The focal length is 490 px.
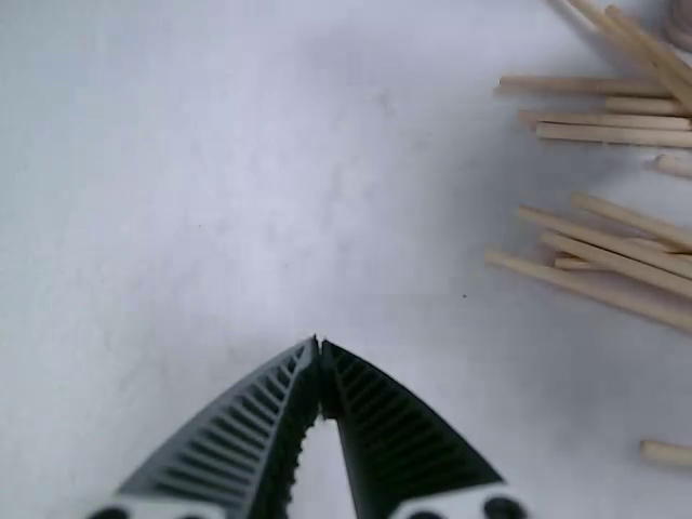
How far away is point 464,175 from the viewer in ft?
0.60

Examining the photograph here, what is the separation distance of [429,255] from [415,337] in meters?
0.03

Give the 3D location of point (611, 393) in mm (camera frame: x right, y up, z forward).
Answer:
(85, -43, 152)

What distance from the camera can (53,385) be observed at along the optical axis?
19.7 cm

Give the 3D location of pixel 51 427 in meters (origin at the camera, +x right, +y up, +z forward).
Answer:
(-0.110, -0.068, 0.192)

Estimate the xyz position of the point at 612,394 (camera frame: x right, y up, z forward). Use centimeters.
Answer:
(8.5, -4.3, 15.2)

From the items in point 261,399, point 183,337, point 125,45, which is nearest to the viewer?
point 261,399

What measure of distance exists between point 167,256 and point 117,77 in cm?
10.0

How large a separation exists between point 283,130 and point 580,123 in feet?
0.37

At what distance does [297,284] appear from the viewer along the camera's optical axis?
0.608 feet

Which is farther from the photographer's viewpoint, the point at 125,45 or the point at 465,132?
the point at 125,45

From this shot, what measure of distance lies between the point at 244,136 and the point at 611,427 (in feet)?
0.56

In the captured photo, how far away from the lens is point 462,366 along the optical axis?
164 mm

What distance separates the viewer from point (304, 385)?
11.9 centimetres

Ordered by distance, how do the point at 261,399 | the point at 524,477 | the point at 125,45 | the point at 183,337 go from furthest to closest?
1. the point at 125,45
2. the point at 183,337
3. the point at 524,477
4. the point at 261,399

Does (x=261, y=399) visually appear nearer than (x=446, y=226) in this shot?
Yes

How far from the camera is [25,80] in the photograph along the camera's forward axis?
0.25m

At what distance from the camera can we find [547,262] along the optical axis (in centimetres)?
16.8

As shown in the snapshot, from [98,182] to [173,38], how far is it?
7.8 cm

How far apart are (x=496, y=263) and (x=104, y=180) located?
6.74 inches

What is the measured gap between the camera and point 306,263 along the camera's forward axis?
187mm

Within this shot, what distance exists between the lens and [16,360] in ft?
0.67
